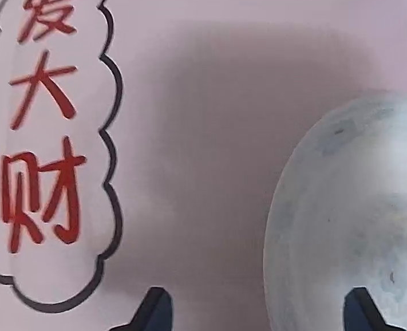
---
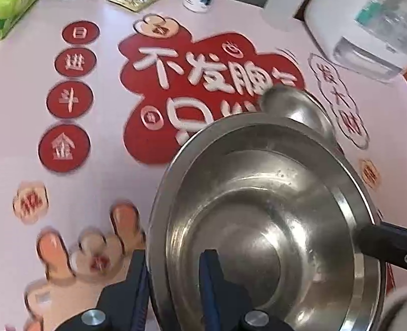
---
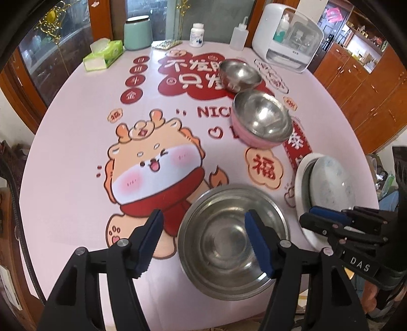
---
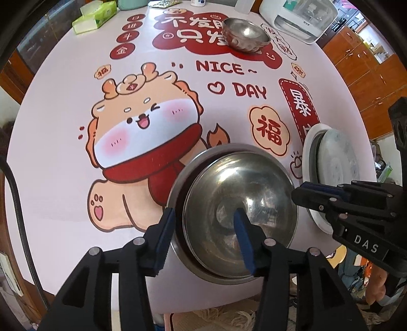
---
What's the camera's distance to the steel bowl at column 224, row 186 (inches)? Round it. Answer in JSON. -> {"value_in": 6}
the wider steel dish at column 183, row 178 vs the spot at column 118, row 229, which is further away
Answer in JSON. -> {"value": "spot at column 118, row 229"}
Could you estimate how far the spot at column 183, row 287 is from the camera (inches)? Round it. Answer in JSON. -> {"value_in": 7}
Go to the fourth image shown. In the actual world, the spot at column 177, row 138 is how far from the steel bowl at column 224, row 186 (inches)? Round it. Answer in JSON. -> {"value_in": 4}
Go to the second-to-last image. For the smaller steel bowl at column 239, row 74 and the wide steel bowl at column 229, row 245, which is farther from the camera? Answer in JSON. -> {"value": "smaller steel bowl"}
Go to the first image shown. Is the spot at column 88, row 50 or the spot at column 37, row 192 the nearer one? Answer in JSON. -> {"value": "spot at column 37, row 192"}
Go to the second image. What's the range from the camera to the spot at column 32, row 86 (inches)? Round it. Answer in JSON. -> {"value_in": 13}
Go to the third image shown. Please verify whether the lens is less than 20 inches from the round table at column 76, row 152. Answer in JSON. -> {"value": true}
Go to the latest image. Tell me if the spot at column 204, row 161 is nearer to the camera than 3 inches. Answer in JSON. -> {"value": false}
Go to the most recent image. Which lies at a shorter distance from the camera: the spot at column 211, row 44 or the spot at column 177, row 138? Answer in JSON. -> {"value": "spot at column 177, row 138"}
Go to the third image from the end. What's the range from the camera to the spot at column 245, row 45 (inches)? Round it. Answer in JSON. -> {"value_in": 20}
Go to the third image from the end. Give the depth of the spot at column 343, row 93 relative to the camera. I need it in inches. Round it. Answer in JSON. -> {"value_in": 21}
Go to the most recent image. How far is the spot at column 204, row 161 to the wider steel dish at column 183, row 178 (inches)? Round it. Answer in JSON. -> {"value_in": 1}
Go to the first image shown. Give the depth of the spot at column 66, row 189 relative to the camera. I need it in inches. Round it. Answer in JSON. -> {"value_in": 6}
